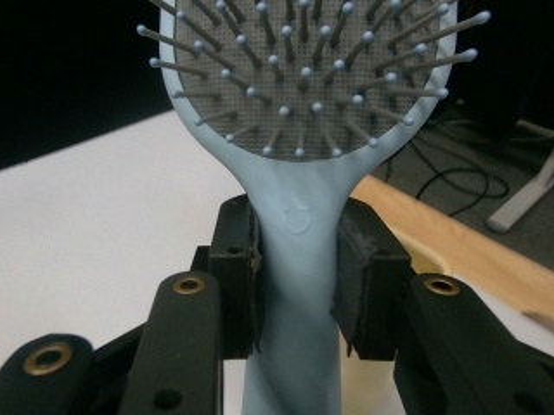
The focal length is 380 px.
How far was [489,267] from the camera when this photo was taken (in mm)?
403

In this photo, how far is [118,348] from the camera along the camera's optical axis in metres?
0.063

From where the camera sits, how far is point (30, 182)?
1.458ft

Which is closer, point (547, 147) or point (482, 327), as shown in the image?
point (482, 327)

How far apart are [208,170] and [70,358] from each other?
0.434 meters

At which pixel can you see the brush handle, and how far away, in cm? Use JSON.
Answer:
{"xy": [293, 260], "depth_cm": 9.1}

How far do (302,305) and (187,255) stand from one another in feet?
0.961

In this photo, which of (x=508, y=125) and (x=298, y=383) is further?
(x=508, y=125)

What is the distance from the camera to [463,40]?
1751 millimetres

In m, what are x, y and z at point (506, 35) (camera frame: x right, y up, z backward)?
(0.928, 0.699, -1.573)

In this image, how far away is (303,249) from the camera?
0.298ft

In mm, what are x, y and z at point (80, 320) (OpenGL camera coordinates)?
(-167, -96, -307)

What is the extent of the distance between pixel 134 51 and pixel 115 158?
0.689 m

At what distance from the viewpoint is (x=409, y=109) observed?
88 millimetres

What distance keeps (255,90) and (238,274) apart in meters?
0.039

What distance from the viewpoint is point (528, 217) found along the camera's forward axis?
1438mm

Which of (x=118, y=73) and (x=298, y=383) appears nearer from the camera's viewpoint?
(x=298, y=383)

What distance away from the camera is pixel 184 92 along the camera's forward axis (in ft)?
0.269
